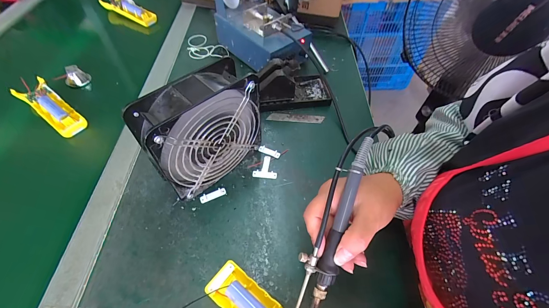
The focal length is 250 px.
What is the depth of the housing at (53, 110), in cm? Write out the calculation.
Endpoints: (21, 78), (83, 130)
Actual size ≈ 14.3 cm
Size in pixels = √((83 − 21)² + (130 − 78)²) = 81 px
Distance = focal length × actual size / size in pixels = 250 × 14.3 / 81 = 44.1 cm
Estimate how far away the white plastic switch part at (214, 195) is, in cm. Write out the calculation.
Endpoints: (199, 200), (225, 190)
Actual size ≈ 4.0 cm
Size in pixels = √((225 − 199)² + (200 − 190)²) = 28 px
Distance = focal length × actual size / size in pixels = 250 × 4.0 / 28 = 35.7 cm
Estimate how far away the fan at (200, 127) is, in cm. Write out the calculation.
Endpoints: (145, 151), (257, 76)
Actual size ≈ 18.0 cm
Size in pixels = √((257 − 145)² + (151 − 76)²) = 135 px
Distance = focal length × actual size / size in pixels = 250 × 18.0 / 135 = 33.3 cm
